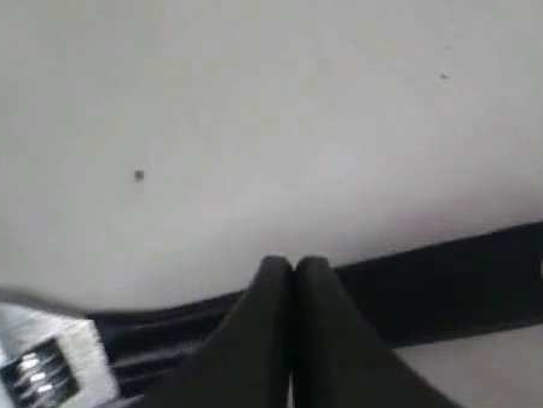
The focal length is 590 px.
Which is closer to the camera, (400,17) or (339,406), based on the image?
(339,406)

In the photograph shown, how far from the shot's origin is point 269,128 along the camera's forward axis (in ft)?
0.590

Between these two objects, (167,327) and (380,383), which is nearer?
(380,383)

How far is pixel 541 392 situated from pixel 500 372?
11mm

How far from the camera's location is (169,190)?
0.180 meters

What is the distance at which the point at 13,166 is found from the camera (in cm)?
18.6

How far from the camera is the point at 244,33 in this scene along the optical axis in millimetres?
184

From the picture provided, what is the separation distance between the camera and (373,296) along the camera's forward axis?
0.553ft

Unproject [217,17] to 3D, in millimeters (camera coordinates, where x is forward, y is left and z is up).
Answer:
(186, 17, 59)

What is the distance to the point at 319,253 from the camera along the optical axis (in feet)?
0.571

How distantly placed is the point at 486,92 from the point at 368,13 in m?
0.043

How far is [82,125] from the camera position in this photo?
7.30 inches

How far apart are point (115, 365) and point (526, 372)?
0.113m

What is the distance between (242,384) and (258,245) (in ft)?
0.338

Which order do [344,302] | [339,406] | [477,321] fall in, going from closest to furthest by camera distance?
[339,406], [344,302], [477,321]

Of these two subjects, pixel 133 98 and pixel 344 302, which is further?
pixel 133 98

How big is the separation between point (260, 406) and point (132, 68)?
5.58 inches

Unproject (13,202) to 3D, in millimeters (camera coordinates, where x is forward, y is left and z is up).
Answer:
(184, 78, 1)

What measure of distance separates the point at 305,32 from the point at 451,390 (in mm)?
112

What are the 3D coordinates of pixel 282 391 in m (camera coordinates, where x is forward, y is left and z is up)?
(0.073, -0.001, -0.022)

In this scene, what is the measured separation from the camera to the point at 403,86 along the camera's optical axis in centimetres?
17.8

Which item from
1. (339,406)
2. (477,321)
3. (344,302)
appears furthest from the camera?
(477,321)

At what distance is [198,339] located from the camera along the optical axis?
0.173 meters
